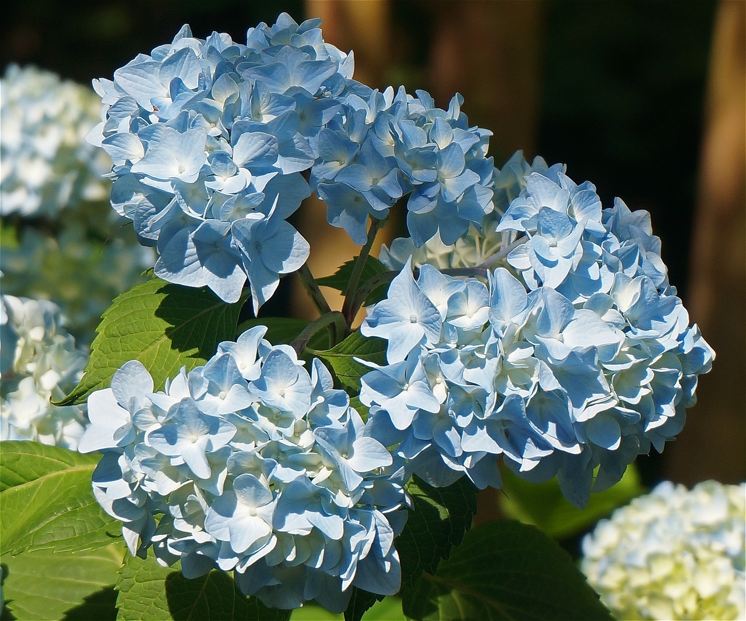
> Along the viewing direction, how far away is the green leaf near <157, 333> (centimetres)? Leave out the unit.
55.3
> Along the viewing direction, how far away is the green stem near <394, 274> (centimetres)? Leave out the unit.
54.7
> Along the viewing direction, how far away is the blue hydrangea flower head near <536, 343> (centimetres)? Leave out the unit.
46.6
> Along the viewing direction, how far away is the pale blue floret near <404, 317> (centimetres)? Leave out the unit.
47.3
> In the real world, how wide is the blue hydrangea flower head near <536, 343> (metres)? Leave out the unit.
0.133
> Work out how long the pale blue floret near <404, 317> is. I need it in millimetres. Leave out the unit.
40
